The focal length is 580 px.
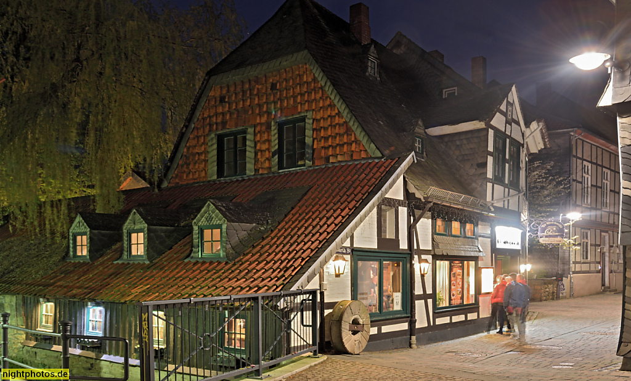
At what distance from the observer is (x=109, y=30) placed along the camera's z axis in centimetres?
1603

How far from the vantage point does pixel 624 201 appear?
962 cm

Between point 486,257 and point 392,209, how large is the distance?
19.6ft

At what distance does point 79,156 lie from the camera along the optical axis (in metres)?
16.6

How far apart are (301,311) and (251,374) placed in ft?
5.61

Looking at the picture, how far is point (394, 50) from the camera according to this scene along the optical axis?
23.5m

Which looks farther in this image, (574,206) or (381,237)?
(574,206)

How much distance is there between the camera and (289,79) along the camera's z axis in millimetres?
15883

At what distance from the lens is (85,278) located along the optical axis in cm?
1509

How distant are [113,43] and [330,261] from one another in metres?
8.97

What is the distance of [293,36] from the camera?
54.9 ft

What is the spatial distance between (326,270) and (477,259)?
24.5 feet

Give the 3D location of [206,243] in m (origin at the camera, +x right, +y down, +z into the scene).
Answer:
(-2.51, 1.22, 13.40)

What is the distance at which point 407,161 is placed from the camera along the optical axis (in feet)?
43.8

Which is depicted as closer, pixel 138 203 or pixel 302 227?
pixel 302 227

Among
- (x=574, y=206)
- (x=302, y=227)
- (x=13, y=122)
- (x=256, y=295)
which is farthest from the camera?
(x=574, y=206)

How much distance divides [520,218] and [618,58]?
1185cm

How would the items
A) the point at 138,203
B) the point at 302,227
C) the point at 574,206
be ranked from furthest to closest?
the point at 574,206, the point at 138,203, the point at 302,227

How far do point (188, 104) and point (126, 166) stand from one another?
344cm

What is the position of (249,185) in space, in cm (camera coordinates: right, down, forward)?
(-177, -12, 1579)

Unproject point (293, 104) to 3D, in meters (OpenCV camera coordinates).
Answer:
(-0.60, -2.31, 15.71)

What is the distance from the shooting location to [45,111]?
597 inches
